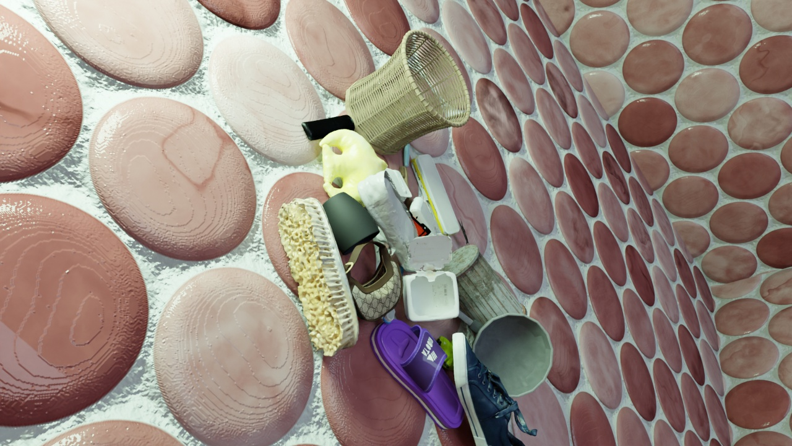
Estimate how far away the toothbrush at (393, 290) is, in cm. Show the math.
Edge pixels: (394, 262), (393, 319)
True span parallel to the image plane ≈ 11.5 cm
Apparent span = √((394 - 393)² + (319 - 262)²) = 57 px
Focal length ≈ 570 px
Depth = focal length · true span / apparent span = 570 · 11.5 / 57 = 115.0 cm
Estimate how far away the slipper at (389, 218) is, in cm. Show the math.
Edge pixels: (367, 177), (418, 269)
True span parallel to the image plane ≈ 21.1 cm
Apparent span = √((418 - 367)² + (269 - 177)²) = 105 px
Depth = focal length · true span / apparent span = 570 · 21.1 / 105 = 114.5 cm
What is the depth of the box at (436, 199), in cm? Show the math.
Edge pixels: (418, 155), (451, 235)
True span parallel to the image plane ≈ 21.0 cm
Apparent span = √((451 - 418)² + (235 - 155)²) = 87 px
Depth = focal length · true span / apparent span = 570 · 21.0 / 87 = 137.6 cm
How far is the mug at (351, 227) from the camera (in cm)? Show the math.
Edge pixels: (334, 195), (363, 243)
True span parallel to the image plane ≈ 10.7 cm
Apparent span = √((363 - 334)² + (243 - 195)²) = 56 px
Depth = focal length · true span / apparent span = 570 · 10.7 / 56 = 108.9 cm
